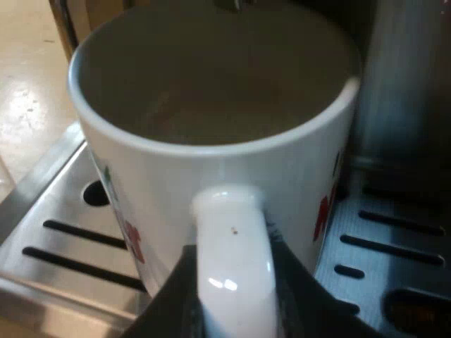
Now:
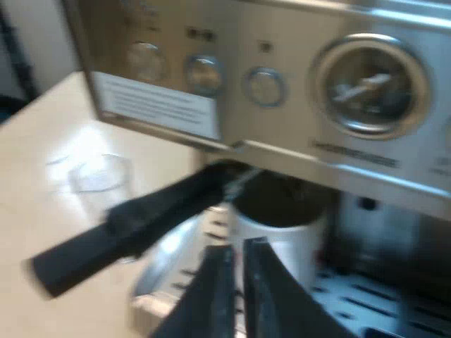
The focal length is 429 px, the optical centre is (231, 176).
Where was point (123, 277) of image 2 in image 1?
out of view
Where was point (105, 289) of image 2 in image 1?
out of view
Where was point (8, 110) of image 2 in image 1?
out of view
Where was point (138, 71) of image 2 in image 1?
out of view
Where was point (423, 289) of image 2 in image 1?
out of view
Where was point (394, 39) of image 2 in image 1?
out of view
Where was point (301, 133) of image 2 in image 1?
out of view
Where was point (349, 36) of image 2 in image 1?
out of view
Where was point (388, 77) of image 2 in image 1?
out of view
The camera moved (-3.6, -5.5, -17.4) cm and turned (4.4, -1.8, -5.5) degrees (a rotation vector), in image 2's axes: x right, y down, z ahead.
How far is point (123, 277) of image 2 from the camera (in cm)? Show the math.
Match in image 1: out of view, so can't triangulate
Estimated depth: about 44.2 cm
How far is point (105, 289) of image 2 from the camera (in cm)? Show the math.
Match in image 1: out of view, so can't triangulate
Estimated depth: about 43.2 cm
